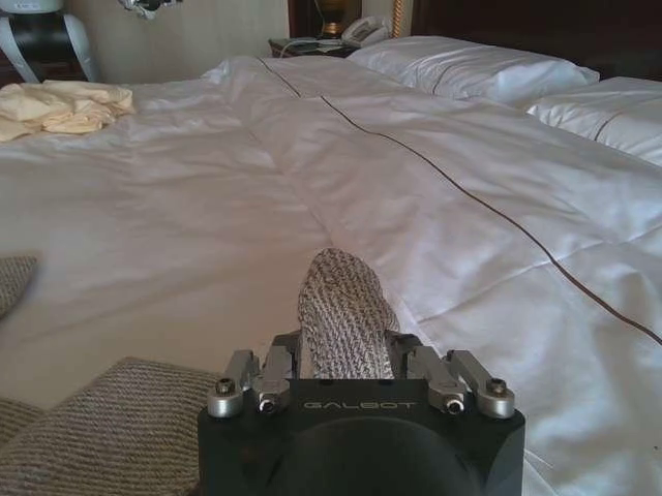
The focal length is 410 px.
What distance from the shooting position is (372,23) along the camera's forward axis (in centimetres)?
196.5

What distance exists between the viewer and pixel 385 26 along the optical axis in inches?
77.61

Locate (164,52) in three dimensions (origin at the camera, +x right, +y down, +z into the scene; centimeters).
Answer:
(-122.2, -151.1, 304.3)

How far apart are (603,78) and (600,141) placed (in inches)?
22.57

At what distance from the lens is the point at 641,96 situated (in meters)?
0.876

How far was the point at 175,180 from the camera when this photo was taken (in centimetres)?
70.4

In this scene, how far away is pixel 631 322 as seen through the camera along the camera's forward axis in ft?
1.205

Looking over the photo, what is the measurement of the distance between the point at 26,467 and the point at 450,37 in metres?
1.905

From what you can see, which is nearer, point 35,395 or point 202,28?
point 35,395

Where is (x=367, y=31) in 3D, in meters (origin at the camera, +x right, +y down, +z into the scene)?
(0.199, -1.059, 1.936)

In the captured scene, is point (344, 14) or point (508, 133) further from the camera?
point (344, 14)

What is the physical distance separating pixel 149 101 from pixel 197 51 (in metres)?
2.275

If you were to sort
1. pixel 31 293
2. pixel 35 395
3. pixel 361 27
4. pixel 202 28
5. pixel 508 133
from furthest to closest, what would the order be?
pixel 202 28
pixel 361 27
pixel 508 133
pixel 31 293
pixel 35 395

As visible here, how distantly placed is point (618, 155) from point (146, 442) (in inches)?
27.49

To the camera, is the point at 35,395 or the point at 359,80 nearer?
the point at 35,395

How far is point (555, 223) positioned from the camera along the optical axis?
0.474 metres

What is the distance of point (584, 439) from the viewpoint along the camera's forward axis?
0.973ft

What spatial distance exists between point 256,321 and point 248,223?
0.669ft

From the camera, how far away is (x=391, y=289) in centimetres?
42.4

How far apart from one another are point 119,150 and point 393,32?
1.664m

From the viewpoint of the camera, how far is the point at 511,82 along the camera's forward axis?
3.732 feet

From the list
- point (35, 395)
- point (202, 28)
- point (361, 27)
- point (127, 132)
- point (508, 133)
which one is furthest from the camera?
point (202, 28)

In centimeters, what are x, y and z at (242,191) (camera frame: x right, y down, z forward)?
(-13.7, -9.8, 66.5)
